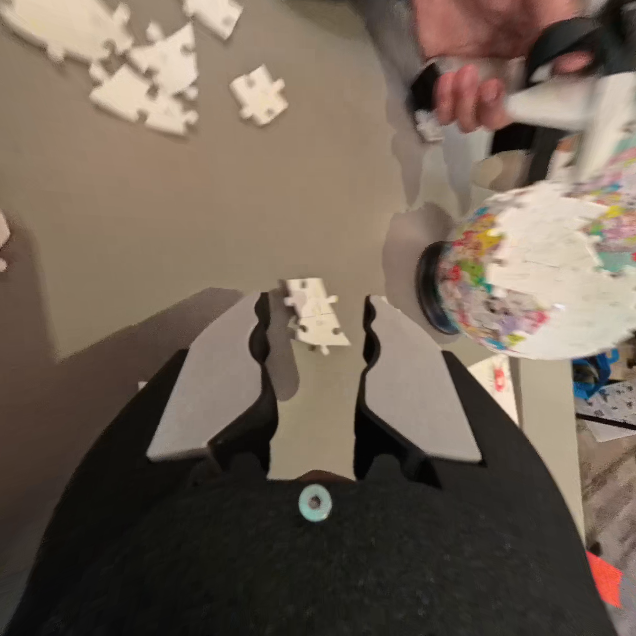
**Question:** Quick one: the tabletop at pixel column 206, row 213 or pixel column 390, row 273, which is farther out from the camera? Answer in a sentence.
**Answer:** Between the tabletop at pixel column 206, row 213 and pixel column 390, row 273, the one that lies farther from the camera is pixel column 390, row 273.

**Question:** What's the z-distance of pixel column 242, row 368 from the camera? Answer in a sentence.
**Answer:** Pixel column 242, row 368 has a depth from the camera of 83 mm.

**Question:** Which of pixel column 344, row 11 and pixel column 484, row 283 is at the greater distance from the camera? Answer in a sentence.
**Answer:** Of the pair pixel column 344, row 11 and pixel column 484, row 283, the one farther out is pixel column 344, row 11.

